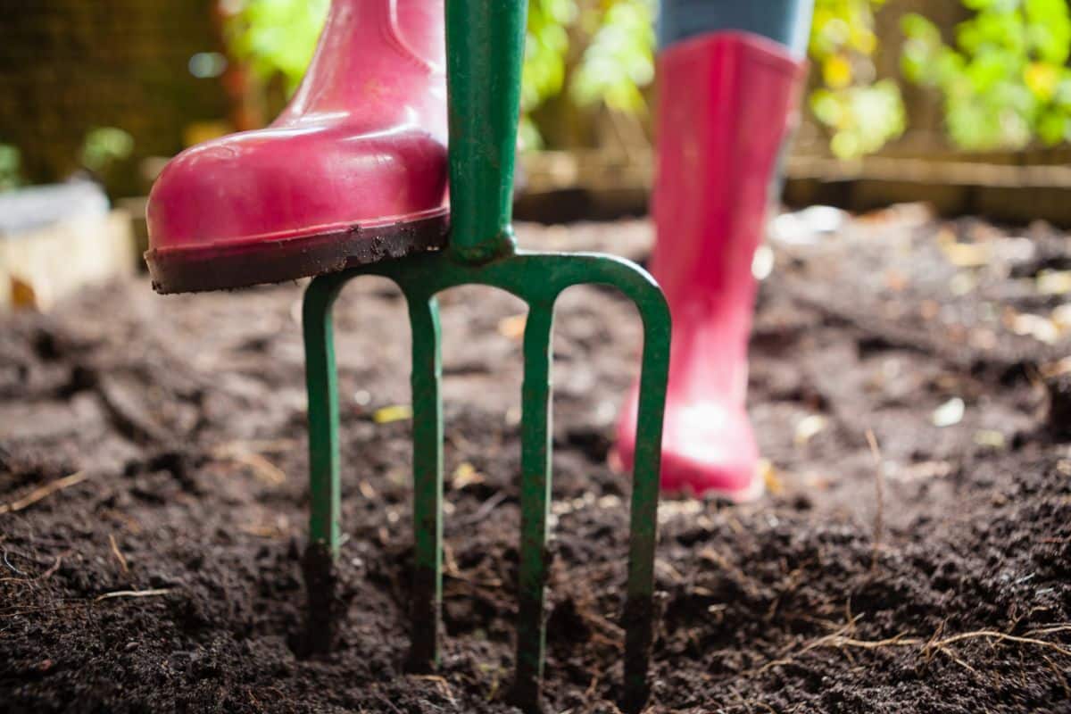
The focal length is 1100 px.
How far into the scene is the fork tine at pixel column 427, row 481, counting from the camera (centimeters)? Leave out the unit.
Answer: 67.2
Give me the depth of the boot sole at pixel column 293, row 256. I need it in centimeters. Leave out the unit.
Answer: 56.8
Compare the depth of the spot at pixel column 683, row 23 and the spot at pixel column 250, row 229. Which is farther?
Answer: spot at pixel column 683, row 23
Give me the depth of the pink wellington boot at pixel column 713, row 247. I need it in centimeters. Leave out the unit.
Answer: 90.7
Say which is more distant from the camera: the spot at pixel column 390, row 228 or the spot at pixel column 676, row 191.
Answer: spot at pixel column 676, row 191
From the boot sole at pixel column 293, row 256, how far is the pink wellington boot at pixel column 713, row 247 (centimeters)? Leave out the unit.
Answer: 43.6
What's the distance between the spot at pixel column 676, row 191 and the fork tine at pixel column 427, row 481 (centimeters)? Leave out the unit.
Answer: 37.2
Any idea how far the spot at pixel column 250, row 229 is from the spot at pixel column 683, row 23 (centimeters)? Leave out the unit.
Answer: 48.6
